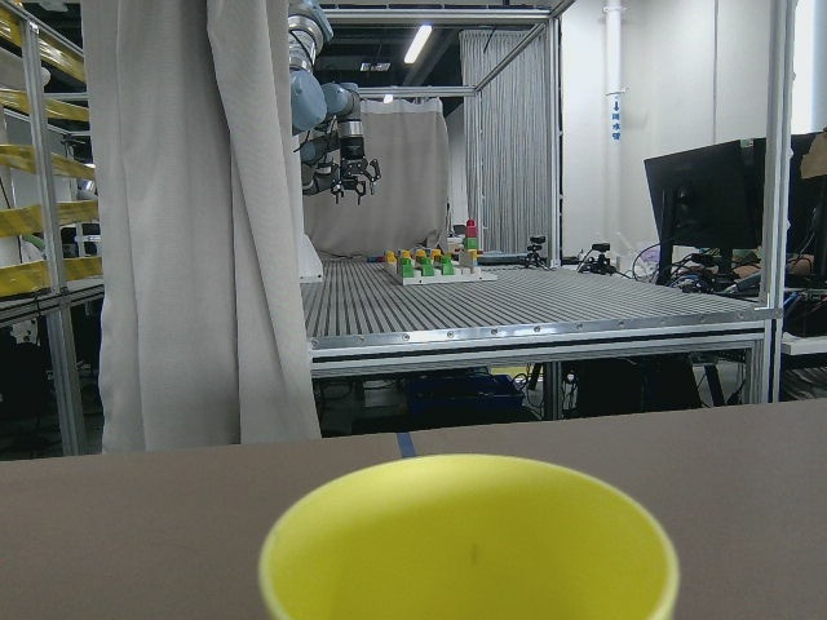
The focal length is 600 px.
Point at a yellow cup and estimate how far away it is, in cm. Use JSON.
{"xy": [458, 536], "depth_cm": 15.0}
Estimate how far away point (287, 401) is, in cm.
95.6
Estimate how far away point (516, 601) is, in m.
0.146
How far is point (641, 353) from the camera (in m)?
1.094
